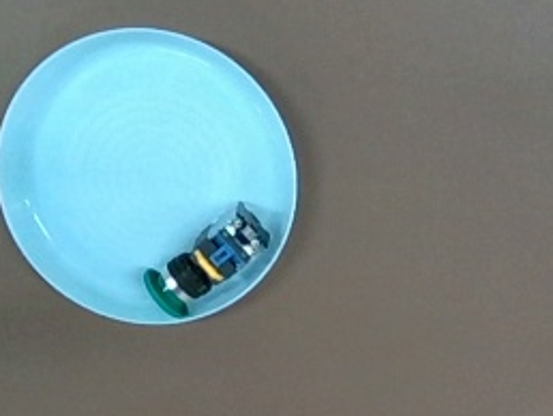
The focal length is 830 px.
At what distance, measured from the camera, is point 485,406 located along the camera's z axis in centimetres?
56.4

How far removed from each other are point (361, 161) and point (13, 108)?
0.709 feet

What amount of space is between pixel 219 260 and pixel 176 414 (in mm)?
131

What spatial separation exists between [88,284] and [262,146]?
0.483ft

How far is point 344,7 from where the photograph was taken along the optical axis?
522mm

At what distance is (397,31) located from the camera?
522mm

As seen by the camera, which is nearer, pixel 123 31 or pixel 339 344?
pixel 123 31

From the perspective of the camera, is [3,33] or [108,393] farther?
[108,393]

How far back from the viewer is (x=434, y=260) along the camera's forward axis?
1.796 feet

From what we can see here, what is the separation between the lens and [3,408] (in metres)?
0.587

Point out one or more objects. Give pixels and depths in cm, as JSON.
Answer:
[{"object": "blue plate", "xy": [108, 151], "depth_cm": 54.7}]

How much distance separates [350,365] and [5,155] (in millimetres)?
260

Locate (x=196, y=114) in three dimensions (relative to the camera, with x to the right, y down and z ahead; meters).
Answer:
(-0.049, -0.057, 0.538)

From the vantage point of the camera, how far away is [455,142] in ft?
1.746

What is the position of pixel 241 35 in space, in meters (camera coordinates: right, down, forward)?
(-0.020, -0.105, 0.530)

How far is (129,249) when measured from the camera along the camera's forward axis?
1.832ft

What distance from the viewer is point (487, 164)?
53.3 cm
